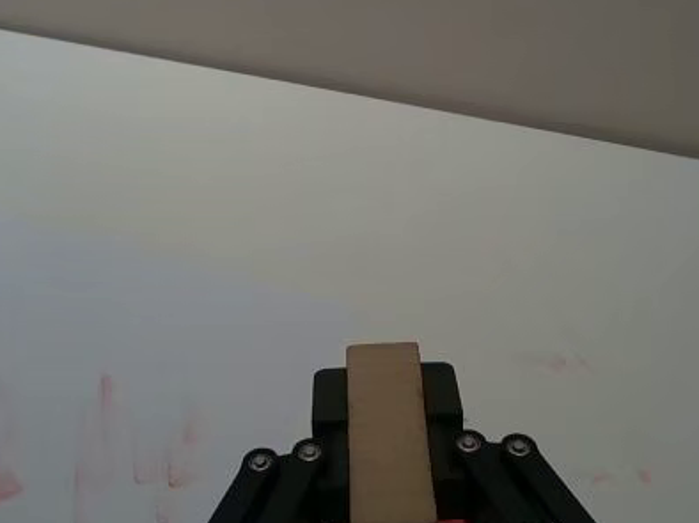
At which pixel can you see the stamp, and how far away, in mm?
(389, 429), 147 mm

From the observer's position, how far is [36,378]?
0.895 ft

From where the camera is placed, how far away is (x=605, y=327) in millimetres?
299

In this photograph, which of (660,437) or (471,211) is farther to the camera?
(471,211)

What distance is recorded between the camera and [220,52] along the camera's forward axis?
1.543ft

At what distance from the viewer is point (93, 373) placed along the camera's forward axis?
27.4 centimetres

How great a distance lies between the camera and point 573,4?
38.6 centimetres

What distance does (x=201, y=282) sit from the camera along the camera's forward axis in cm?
31.0

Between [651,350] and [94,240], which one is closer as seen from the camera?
[651,350]

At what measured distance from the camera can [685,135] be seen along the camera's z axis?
1.359ft

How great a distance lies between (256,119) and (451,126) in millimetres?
117

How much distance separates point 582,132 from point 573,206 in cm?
9.5

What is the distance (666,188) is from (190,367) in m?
0.270

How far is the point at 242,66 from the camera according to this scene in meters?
0.472

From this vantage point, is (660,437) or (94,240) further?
(94,240)

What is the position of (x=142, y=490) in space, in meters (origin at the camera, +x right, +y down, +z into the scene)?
(-0.069, 0.076, 0.241)

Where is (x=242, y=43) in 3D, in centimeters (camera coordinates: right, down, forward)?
(-7.2, -14.7, 46.2)

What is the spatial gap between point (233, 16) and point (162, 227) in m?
0.187
